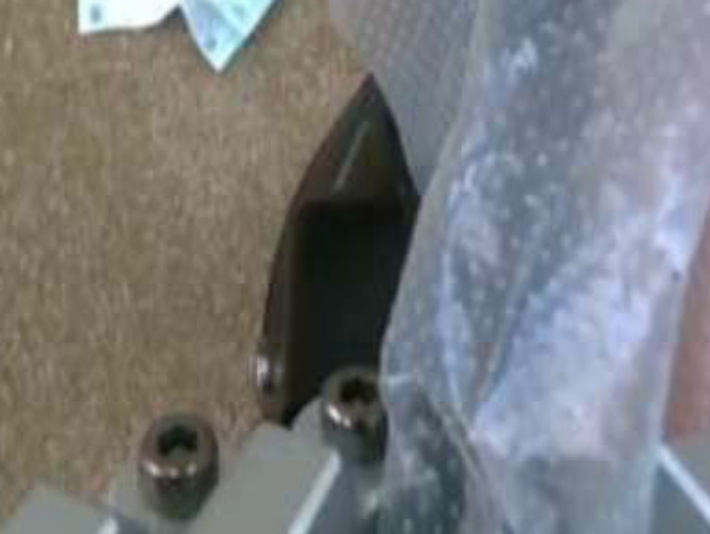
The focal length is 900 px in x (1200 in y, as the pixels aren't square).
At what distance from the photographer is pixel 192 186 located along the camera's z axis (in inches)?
17.05

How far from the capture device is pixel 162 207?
42.8 centimetres

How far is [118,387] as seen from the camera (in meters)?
0.40

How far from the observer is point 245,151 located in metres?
0.44

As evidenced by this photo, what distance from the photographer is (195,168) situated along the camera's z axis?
0.44m
